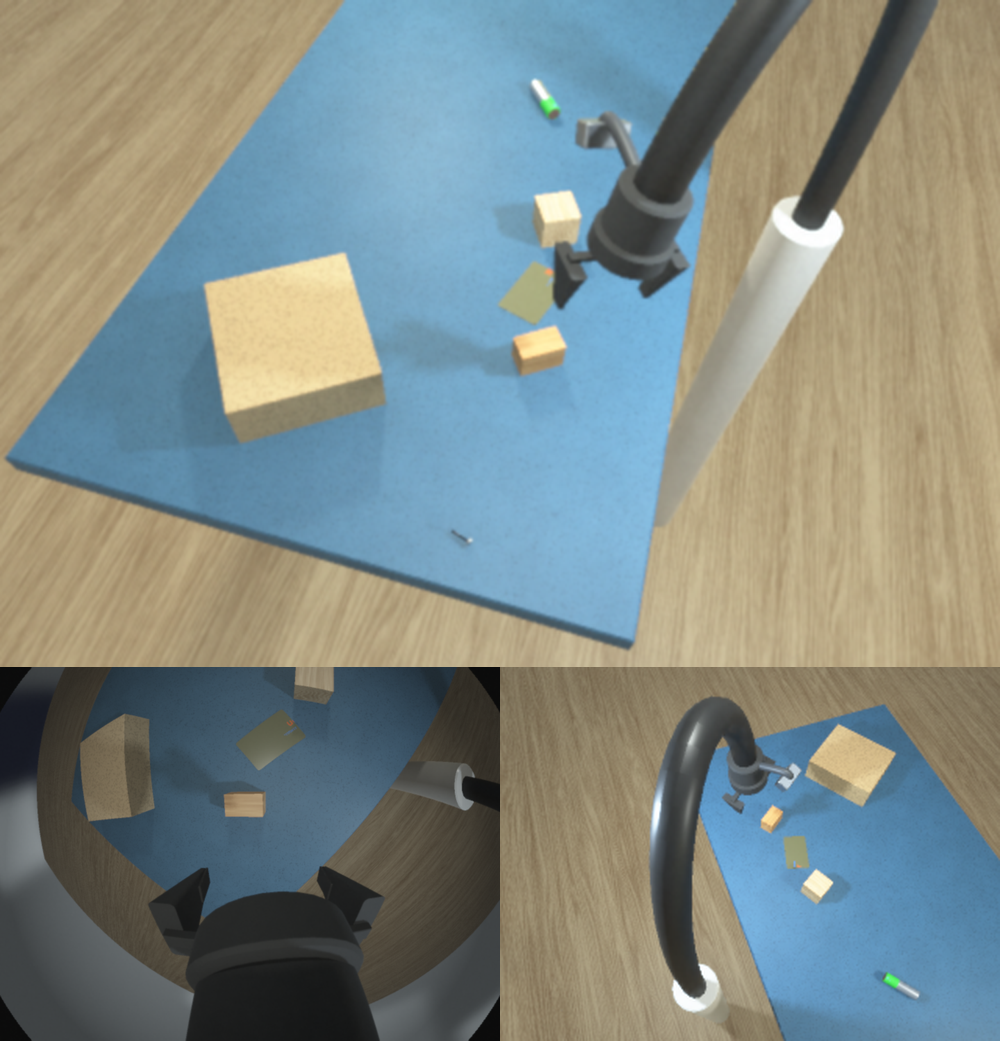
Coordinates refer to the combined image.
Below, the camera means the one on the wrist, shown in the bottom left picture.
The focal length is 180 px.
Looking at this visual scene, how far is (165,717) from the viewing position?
21.5 centimetres

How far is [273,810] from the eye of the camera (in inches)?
10.11

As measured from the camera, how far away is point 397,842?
1060 mm

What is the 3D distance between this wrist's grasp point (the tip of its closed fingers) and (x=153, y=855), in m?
0.293

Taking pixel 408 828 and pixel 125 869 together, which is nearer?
pixel 408 828

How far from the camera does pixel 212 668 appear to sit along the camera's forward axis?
0.168 meters

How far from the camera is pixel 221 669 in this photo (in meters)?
0.168

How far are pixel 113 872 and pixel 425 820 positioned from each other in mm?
3322

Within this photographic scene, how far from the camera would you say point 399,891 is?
121.4cm

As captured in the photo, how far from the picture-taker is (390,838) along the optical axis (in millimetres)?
1060

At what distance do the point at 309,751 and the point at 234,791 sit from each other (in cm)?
12.5

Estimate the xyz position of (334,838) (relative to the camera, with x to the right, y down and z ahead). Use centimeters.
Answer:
(13.2, -2.3, 25.5)

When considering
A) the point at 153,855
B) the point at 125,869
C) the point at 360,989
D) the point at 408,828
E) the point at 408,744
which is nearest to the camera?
the point at 360,989

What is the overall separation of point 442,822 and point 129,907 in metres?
3.721

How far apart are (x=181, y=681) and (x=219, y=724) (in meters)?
0.121

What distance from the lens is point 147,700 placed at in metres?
0.201

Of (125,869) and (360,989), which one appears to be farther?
(125,869)

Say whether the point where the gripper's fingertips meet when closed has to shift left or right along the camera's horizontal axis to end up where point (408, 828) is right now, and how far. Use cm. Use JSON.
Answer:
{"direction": "right", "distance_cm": 121.4}

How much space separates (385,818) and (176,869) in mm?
1338

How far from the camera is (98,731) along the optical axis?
178 mm

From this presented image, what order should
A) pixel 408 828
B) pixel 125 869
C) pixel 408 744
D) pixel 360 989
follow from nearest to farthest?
pixel 360 989
pixel 408 744
pixel 408 828
pixel 125 869

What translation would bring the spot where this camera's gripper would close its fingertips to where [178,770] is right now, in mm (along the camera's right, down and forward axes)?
(-129, -154, 113)

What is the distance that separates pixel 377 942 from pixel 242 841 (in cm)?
218.3

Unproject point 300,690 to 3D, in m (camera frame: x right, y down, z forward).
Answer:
(0.063, -0.202, 0.148)

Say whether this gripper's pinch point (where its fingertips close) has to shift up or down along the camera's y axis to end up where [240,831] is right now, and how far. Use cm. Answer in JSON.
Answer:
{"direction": "up", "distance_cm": 5.1}

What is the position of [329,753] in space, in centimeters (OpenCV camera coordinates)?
(11.2, -14.1, 20.4)
